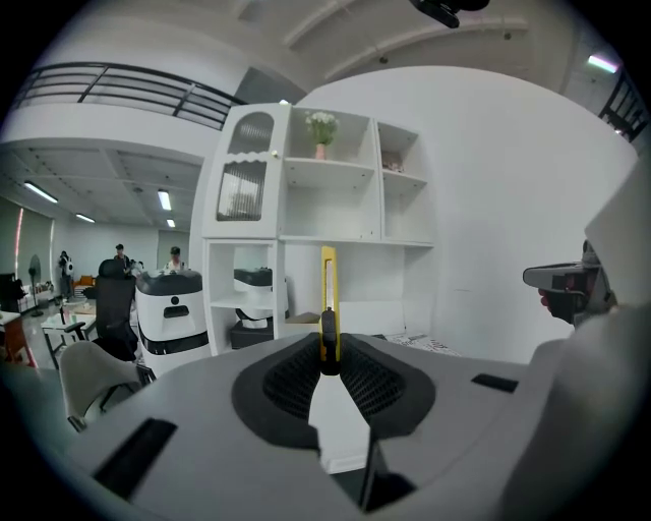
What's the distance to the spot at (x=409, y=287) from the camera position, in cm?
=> Around 80.4 cm.
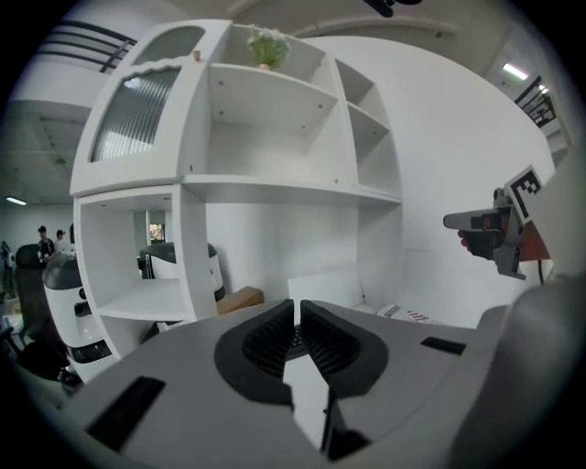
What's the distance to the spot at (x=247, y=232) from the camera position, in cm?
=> Around 109.8 cm.
